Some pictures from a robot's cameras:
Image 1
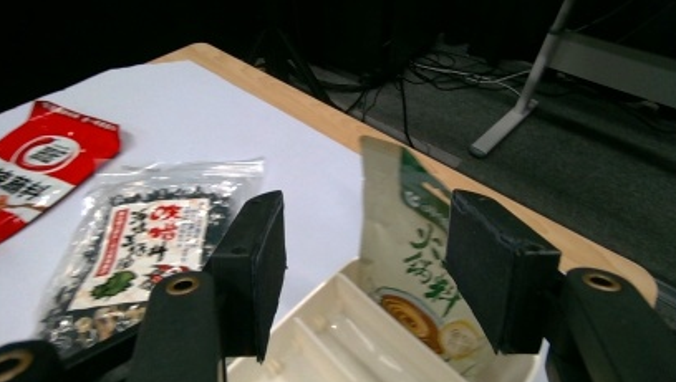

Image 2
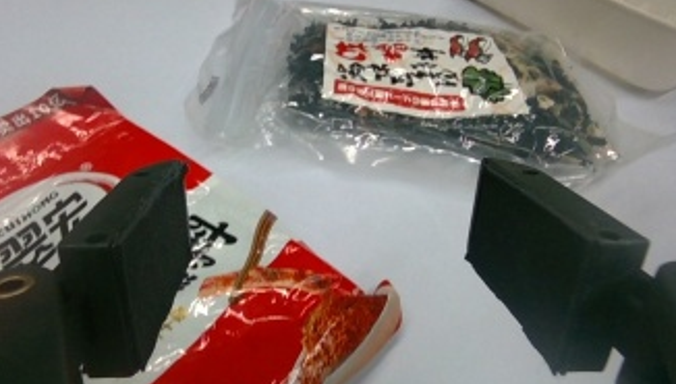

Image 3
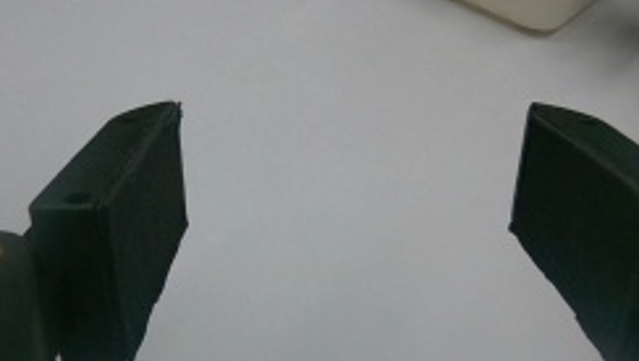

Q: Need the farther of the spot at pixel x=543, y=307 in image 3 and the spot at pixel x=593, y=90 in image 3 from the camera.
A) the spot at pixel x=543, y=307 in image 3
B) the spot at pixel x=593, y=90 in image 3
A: B
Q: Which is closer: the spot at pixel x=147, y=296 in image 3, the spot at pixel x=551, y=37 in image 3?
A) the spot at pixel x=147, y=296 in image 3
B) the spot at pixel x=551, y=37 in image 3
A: A
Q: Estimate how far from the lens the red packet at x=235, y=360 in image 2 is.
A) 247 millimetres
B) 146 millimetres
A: B
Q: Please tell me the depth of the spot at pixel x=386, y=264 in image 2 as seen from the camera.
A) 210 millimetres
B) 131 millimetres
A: A
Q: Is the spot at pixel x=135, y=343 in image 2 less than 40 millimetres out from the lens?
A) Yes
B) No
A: B
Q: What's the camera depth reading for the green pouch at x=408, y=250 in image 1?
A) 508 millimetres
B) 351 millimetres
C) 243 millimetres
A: C
